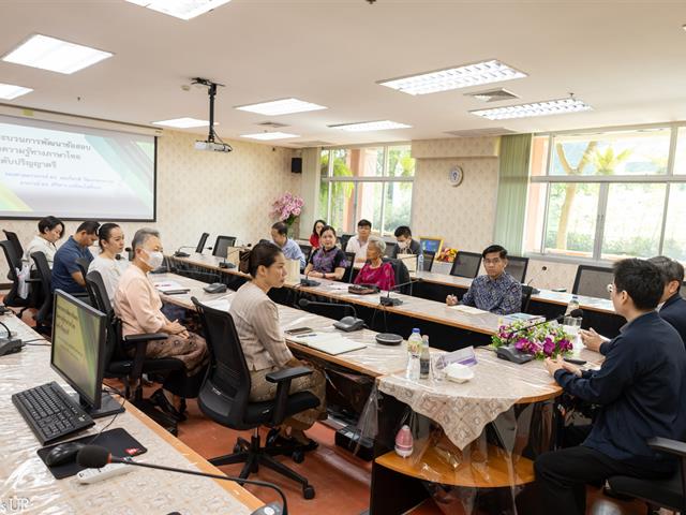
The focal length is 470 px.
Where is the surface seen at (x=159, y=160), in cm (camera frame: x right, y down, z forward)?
(-336, -177, 856)

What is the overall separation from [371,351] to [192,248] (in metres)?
6.47

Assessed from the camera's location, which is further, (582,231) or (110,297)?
(582,231)

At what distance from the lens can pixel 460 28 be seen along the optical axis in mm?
3125

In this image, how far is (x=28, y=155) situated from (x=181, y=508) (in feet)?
25.4

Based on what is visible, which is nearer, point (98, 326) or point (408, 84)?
point (98, 326)

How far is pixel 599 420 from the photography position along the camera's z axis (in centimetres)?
199

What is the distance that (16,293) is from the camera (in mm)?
4762

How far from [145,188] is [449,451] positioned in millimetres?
7756

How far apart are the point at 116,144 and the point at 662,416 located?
839cm

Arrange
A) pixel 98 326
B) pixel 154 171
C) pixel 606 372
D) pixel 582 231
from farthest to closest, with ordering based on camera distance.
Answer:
pixel 154 171 > pixel 582 231 > pixel 606 372 > pixel 98 326

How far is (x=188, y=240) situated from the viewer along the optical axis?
362 inches

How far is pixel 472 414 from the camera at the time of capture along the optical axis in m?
1.94

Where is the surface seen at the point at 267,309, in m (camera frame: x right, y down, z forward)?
(-0.38, 0.26, 2.33)

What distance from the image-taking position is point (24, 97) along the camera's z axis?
20.0ft

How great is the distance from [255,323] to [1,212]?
6.72 m

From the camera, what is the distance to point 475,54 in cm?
359

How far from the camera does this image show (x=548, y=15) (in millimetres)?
2896

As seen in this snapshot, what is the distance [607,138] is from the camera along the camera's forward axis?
663 cm

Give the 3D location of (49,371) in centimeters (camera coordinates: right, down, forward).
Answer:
(-128, 50, 204)

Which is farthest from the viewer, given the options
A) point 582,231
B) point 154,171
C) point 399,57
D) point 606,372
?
point 154,171

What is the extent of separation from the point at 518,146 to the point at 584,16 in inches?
178

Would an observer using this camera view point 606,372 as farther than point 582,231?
No
